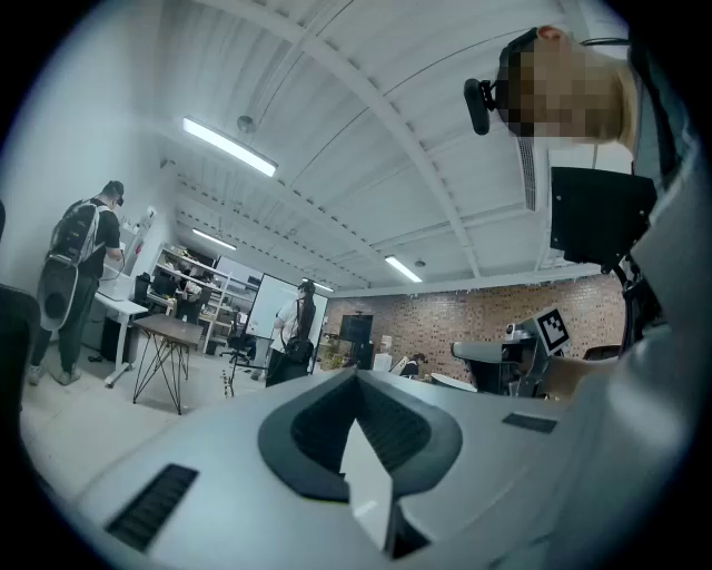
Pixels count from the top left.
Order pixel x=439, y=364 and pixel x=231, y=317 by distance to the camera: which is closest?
Pixel x=439, y=364

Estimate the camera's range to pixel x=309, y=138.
5.5 ft

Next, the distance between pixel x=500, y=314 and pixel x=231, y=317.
24.5 ft

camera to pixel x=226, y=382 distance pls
6.9 ft

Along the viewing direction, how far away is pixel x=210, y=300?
13.1 ft

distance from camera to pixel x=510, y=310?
10.0 ft

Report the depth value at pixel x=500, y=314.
10.4 ft

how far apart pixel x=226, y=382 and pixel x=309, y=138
12.6 ft

